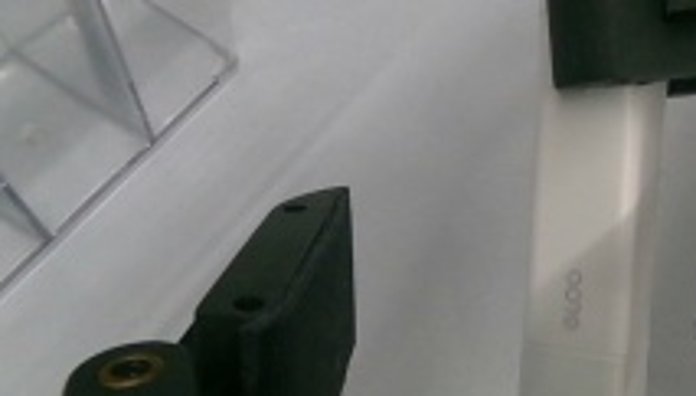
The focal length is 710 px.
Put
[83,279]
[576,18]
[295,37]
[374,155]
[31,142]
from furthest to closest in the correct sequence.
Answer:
[295,37] > [374,155] > [83,279] > [31,142] > [576,18]

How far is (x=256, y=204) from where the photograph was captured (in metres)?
0.229

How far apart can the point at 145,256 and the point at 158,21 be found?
67 mm

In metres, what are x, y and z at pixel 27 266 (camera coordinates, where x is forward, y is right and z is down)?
(0.217, -0.088, 0.020)

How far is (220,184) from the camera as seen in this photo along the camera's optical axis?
9.12 inches

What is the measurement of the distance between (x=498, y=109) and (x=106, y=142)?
125 millimetres

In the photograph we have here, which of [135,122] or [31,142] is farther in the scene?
[135,122]

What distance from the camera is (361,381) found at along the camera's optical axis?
0.203 meters

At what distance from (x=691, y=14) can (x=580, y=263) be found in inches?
1.70

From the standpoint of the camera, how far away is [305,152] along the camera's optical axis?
0.781 feet

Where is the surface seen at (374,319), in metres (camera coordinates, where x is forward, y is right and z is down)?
(0.211, 0.008, 0.036)

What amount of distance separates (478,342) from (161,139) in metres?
0.118

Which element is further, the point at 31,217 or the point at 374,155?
the point at 374,155

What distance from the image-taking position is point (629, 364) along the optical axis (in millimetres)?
114

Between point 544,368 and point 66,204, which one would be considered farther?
point 66,204

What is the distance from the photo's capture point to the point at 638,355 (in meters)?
0.117

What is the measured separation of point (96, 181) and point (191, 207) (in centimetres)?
2.8

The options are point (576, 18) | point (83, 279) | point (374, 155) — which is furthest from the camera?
point (374, 155)

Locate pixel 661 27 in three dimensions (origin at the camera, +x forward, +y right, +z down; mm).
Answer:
(101, 47, -26)

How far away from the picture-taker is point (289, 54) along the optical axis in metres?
0.257

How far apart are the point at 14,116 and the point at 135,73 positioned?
1.46 inches

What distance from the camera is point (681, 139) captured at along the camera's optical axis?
0.246 meters

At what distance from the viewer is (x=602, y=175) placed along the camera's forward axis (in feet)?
0.371
